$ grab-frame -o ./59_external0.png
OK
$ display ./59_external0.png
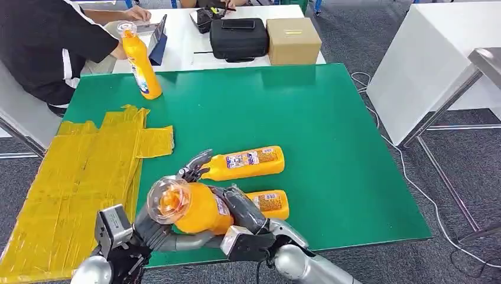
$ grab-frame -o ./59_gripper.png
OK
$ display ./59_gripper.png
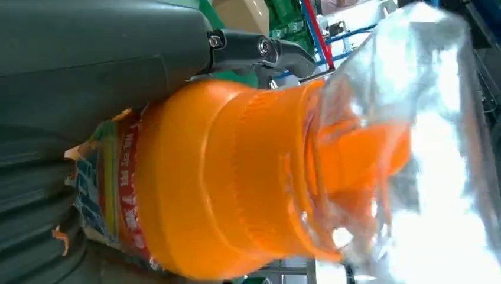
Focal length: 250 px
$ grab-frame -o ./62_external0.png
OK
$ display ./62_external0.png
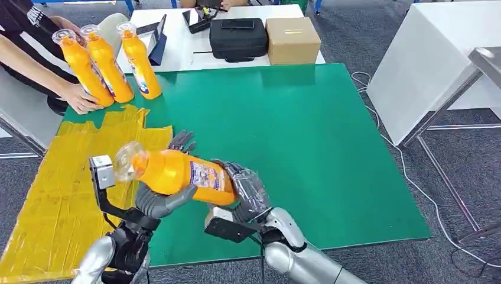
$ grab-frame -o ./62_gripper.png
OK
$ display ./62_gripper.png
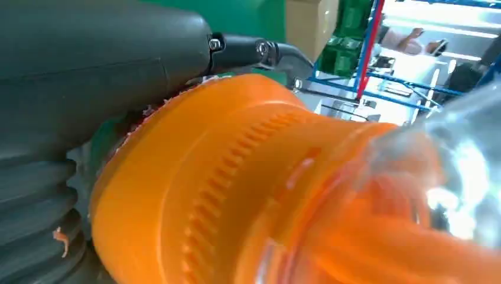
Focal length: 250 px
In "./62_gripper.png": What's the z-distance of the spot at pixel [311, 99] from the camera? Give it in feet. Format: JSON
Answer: {"estimate_ft": 6.1}
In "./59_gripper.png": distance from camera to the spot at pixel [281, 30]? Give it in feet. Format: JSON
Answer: {"estimate_ft": 8.8}
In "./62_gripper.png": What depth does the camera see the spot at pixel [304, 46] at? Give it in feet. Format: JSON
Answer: {"estimate_ft": 2.8}
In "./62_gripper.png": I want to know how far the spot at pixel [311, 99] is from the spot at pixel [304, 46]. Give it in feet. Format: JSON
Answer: {"estimate_ft": 3.4}
